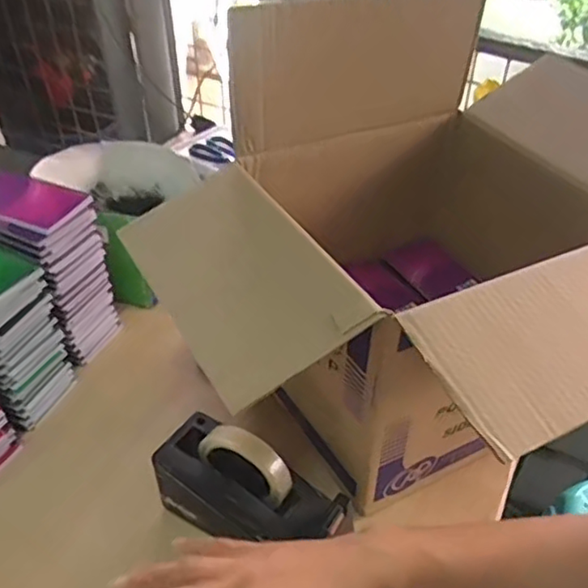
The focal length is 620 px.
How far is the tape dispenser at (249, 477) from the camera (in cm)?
65.6
